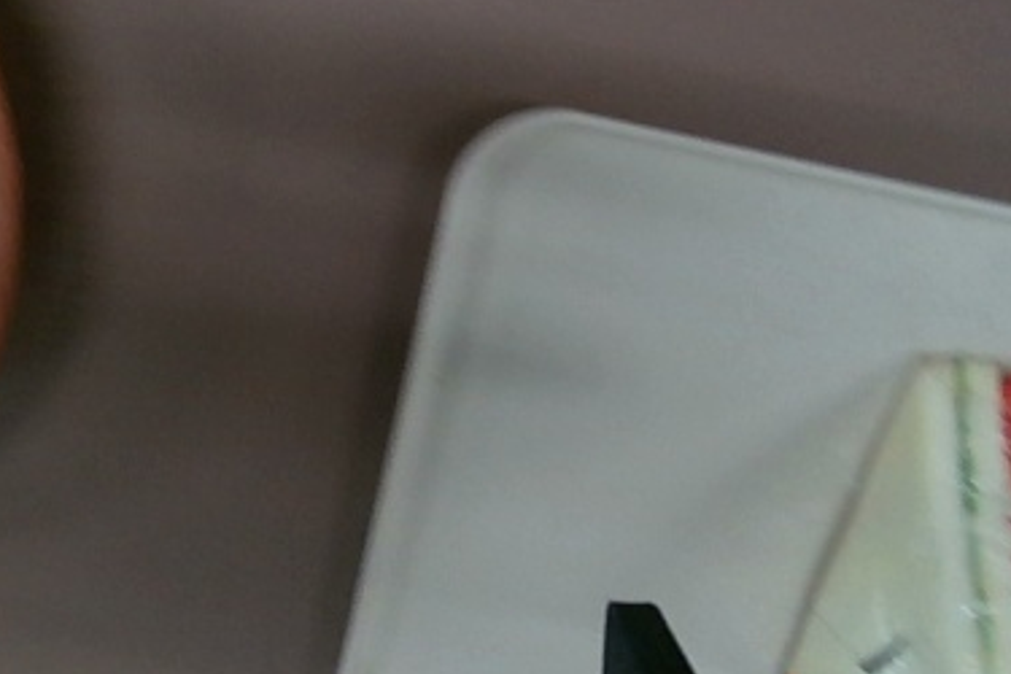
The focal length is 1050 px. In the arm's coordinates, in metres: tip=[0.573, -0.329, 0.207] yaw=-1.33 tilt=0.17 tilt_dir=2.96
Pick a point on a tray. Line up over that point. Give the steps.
Tray: pixel (672, 330)
Where the gripper would land: (384, 243)
Offset right in the image ≈ 0.098 m
Offset up in the image ≈ -0.029 m
Image right, in the arm's axes = (cos(yaw), sin(yaw)) = (cos(-1.33), sin(-1.33)) = (0.238, -0.971)
Image up, in the arm's axes = (-sin(yaw), cos(yaw)) = (0.971, 0.238)
Move = offset right × image right + offset up × image up = 0.098 × (0.238, -0.971) + (-0.029) × (0.971, 0.238) = (-0.005, -0.102) m
Target = tip + move = (0.573, -0.329) + (-0.005, -0.102) = (0.568, -0.431) m
Length of the move = √((-0.005)² + (-0.102)²) = 0.102 m
Lined up before the move (within 0.02 m)? 0.102 ≥ 0.02, so no
